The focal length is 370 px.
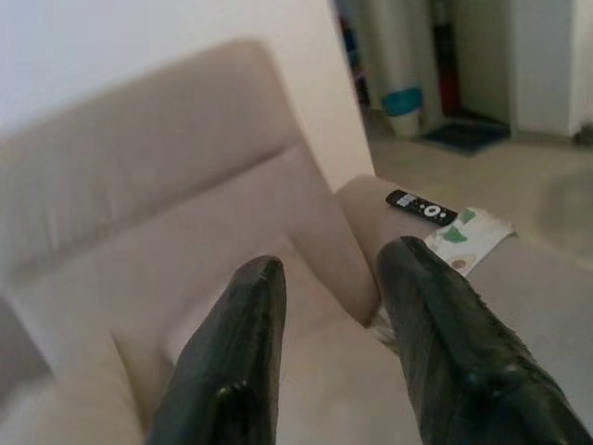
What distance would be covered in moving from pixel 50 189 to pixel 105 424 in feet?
1.193

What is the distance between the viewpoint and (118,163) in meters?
0.606

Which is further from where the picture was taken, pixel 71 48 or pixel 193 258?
pixel 71 48

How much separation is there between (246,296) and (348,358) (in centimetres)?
46.7

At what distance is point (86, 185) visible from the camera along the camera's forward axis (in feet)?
1.964

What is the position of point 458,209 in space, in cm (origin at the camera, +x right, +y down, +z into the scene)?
(30.3, -3.2, 69.7)

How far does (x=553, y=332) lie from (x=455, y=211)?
0.274 m

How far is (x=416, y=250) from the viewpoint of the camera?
0.089 meters

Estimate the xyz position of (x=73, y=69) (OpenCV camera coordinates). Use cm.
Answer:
(-54.3, -38.3, 89.9)

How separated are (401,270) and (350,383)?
440mm

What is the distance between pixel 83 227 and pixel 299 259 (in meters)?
0.370

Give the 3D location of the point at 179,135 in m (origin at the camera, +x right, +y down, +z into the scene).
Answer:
(-0.197, -0.151, 0.624)

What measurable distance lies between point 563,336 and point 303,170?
1.522ft

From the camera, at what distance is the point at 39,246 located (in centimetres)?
59.5

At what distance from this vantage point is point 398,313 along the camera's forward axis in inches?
3.52

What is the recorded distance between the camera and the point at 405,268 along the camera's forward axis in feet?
0.278

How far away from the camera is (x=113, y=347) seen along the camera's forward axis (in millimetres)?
612

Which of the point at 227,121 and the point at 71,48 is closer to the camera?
the point at 227,121

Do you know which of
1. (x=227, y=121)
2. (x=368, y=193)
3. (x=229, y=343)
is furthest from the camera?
(x=368, y=193)

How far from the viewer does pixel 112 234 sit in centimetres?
62.4

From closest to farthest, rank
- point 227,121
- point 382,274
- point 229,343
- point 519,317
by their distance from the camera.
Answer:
1. point 229,343
2. point 382,274
3. point 519,317
4. point 227,121

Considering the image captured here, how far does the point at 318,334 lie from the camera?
1.771 feet
